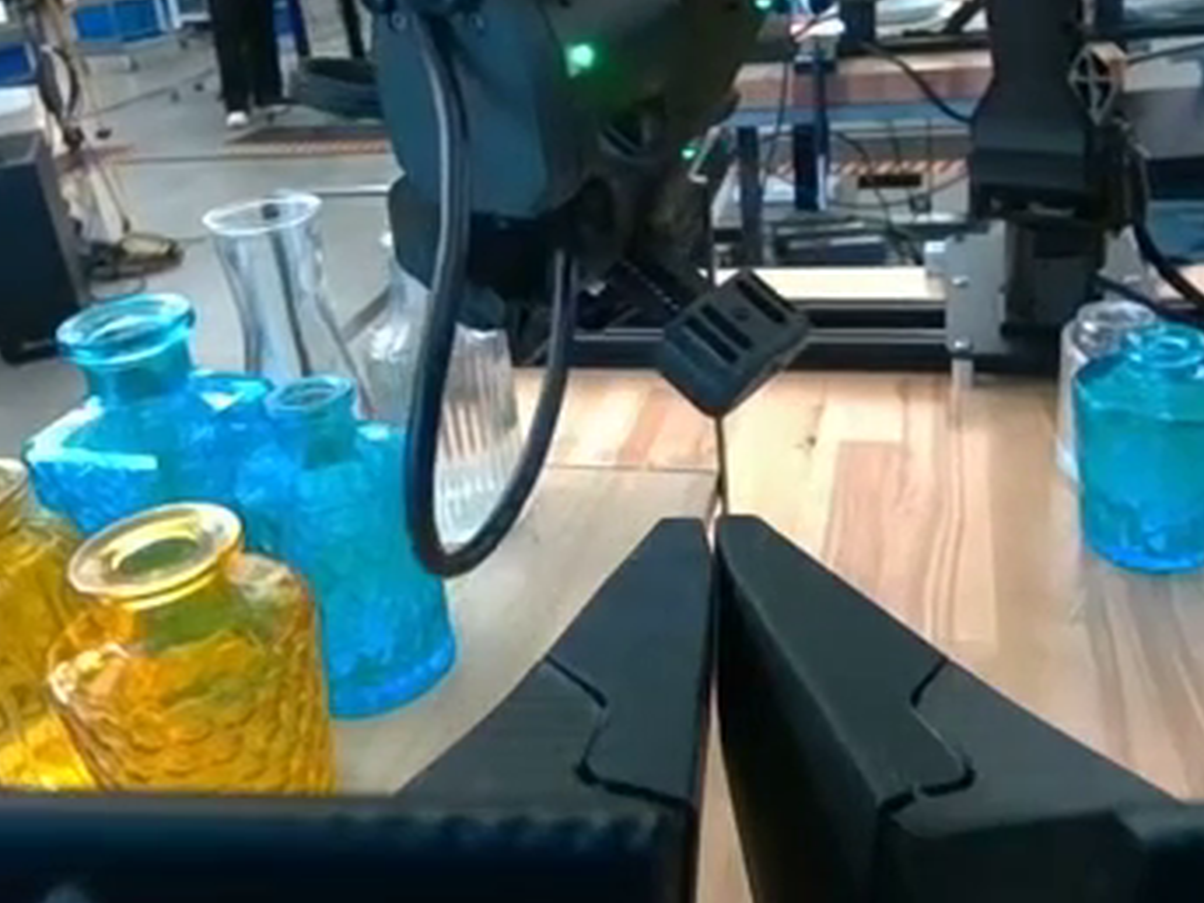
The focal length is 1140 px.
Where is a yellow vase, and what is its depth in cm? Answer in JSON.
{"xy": [183, 673], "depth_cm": 29.7}
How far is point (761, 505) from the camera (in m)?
0.569
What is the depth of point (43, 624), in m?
0.321
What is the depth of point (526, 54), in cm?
26.2
